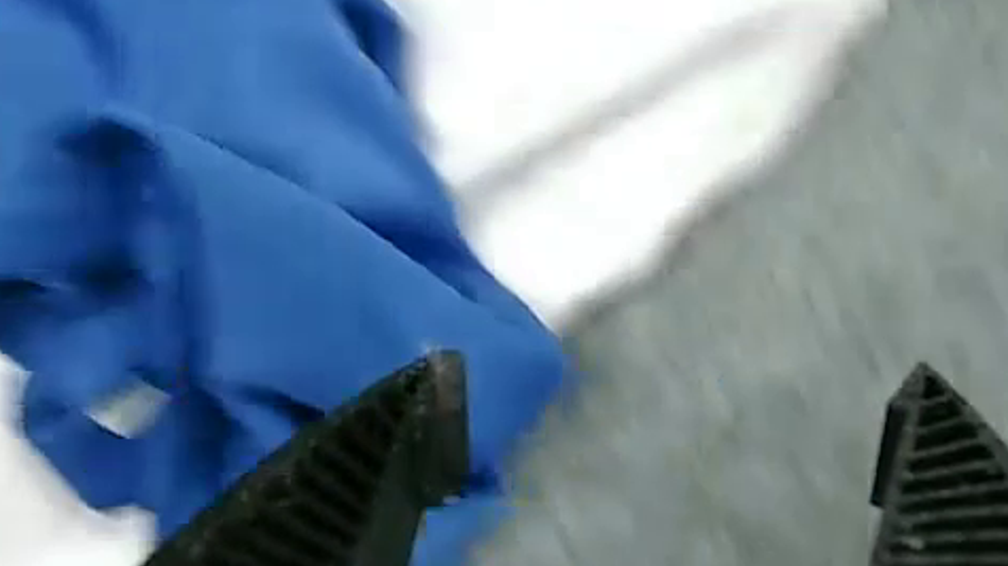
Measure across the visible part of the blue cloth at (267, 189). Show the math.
Actual span ≈ 16.2 cm
Endpoints: (80, 493), (383, 2)
Span in pixels = sqrt((383 - 80)^2 + (493 - 2)^2) = 577 px
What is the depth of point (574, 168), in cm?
30.8
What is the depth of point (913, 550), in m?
0.09
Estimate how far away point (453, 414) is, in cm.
12.3
